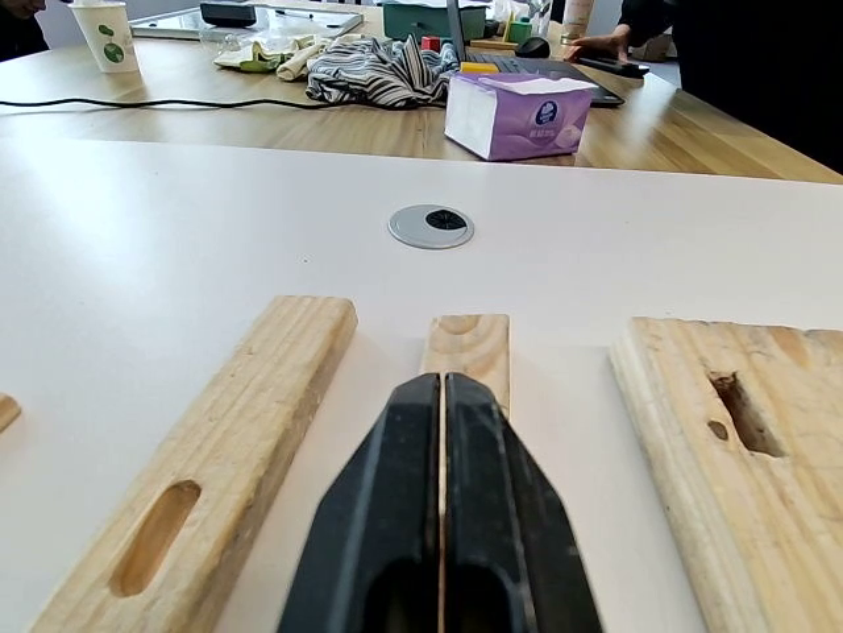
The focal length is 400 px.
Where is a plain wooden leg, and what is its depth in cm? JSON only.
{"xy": [470, 346], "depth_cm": 14.7}
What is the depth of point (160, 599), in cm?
9.7
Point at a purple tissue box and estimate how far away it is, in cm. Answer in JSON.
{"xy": [520, 116], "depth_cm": 40.4}
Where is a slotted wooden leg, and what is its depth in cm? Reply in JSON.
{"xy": [225, 487], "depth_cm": 11.8}
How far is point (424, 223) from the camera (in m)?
0.285
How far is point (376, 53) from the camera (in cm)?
59.4
